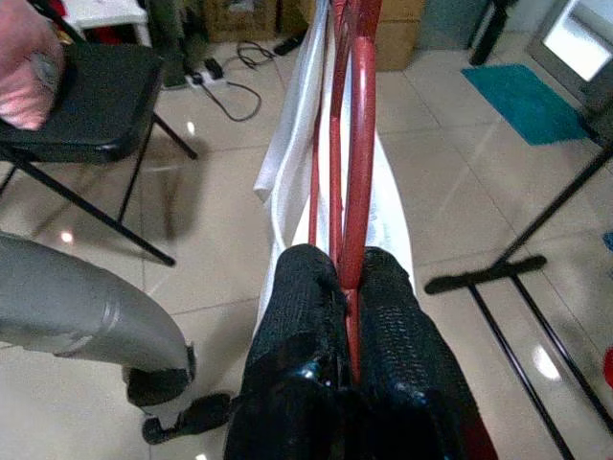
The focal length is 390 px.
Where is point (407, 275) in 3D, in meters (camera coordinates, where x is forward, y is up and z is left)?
(0.083, -0.011, -0.022)

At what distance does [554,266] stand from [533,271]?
0.243ft

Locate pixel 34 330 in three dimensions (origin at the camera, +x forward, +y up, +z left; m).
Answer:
(0.343, -0.094, 0.245)

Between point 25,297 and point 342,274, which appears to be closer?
point 342,274

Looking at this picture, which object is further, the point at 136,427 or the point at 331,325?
the point at 136,427

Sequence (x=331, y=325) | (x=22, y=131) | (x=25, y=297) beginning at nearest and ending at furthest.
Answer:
(x=331, y=325) → (x=25, y=297) → (x=22, y=131)

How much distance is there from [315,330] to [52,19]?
1.148m

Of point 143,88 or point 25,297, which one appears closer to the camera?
point 25,297

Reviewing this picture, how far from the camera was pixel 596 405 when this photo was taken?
88.2 centimetres

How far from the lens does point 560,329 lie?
995mm

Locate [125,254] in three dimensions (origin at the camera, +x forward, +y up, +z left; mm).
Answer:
(1025, -78, 485)

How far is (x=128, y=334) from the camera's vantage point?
1.403 feet

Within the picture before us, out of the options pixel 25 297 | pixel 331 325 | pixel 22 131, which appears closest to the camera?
pixel 331 325

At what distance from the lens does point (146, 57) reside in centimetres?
91.9

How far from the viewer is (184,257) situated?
102.5 centimetres

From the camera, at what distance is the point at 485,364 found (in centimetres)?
91.0

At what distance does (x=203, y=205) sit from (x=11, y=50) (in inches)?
22.06

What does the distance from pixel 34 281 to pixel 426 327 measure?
385 mm

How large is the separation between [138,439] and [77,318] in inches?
21.65

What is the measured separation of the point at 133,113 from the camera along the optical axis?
807 mm

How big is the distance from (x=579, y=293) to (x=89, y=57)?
4.649 feet

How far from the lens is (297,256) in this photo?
0.261ft

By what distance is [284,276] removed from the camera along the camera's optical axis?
76 millimetres
